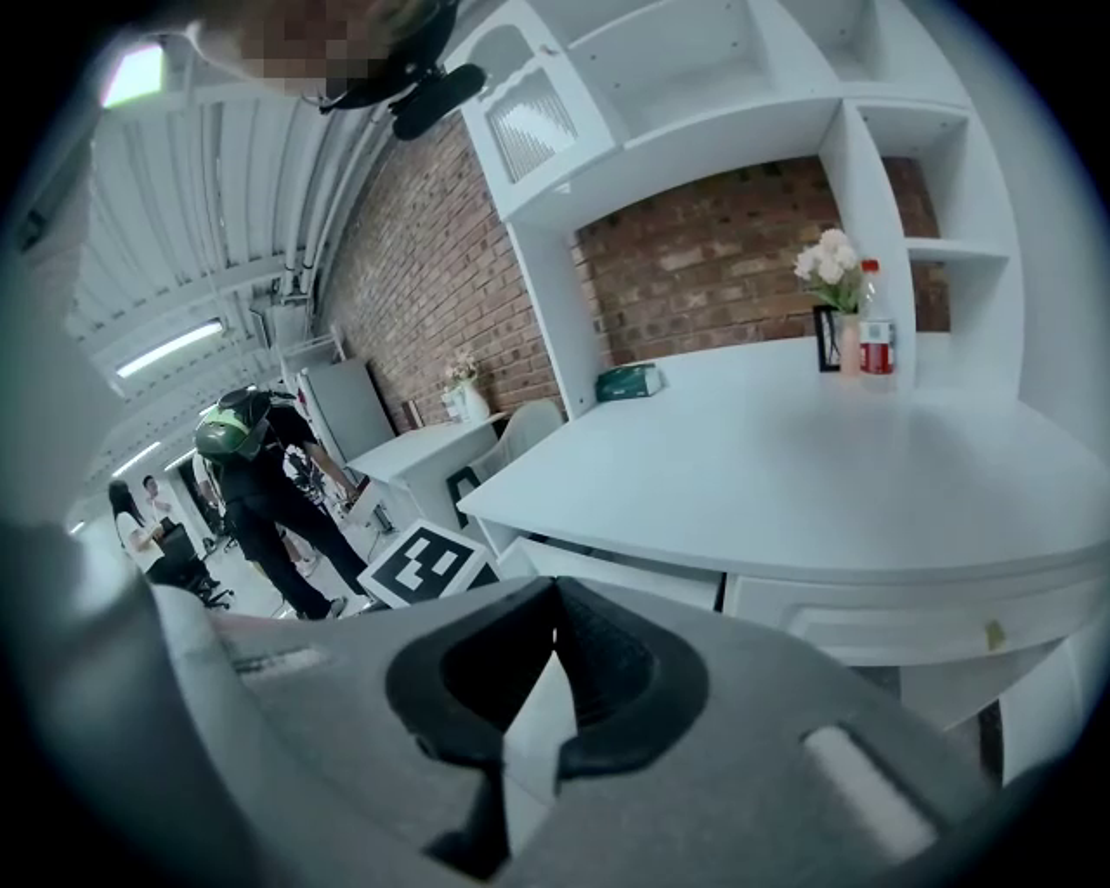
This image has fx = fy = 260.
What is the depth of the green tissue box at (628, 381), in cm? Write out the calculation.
Real size ≈ 18.3 cm
Endpoints: (594, 386), (660, 378)
Apparent size = √((660 − 594)² + (386 − 378)²) = 66 px
Distance = focal length × real size / apparent size = 260 × 18.3 / 66 = 72.1 cm
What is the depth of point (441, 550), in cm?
15.7
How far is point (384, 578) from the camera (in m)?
0.14
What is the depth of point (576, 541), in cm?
27.3
